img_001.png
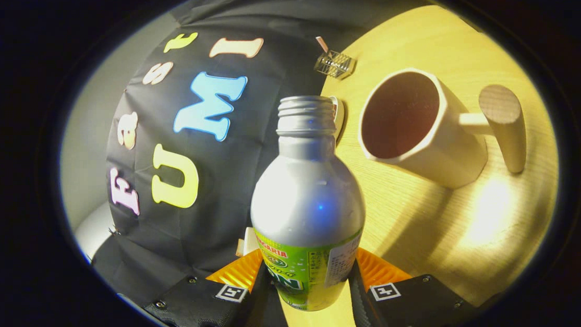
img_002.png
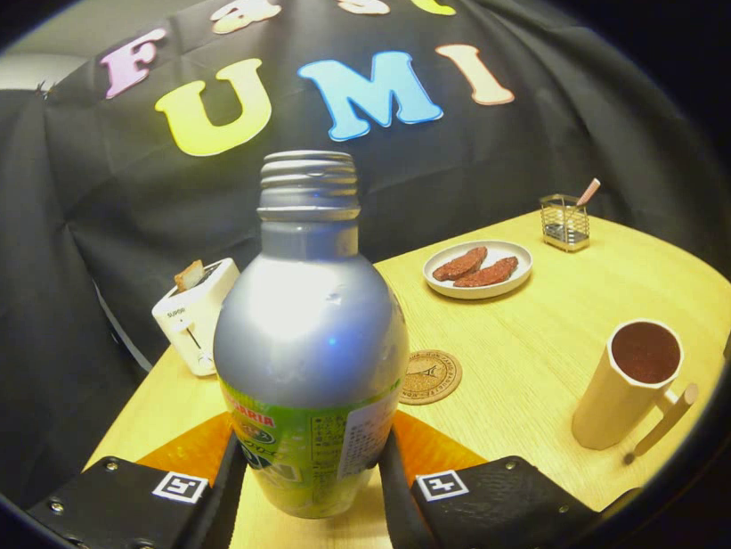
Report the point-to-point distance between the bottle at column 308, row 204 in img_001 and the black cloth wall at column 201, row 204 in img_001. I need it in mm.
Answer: 818 mm
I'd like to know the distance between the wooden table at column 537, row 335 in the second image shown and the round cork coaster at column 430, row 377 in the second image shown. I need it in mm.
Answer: Close to 158 mm.
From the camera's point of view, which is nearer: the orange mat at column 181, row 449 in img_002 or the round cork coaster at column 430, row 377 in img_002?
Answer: Looks like the orange mat.
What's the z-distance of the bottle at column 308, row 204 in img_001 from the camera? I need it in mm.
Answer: That's 71 mm.
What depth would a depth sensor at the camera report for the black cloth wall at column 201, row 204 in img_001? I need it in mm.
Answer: The black cloth wall at column 201, row 204 in img_001 sits about 729 mm away.
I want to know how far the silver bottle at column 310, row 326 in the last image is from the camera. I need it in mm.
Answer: Depth: 71 mm.
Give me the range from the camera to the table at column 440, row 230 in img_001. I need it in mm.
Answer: I'd say 124 mm.
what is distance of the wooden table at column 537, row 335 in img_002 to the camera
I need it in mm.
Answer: Depth: 329 mm.
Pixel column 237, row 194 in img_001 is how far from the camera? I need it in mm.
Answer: Pixel column 237, row 194 in img_001 sits about 751 mm away.
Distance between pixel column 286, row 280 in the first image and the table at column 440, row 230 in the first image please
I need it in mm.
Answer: Close to 181 mm.
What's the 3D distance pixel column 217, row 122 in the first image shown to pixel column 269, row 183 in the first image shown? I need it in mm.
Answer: They're about 752 mm apart.
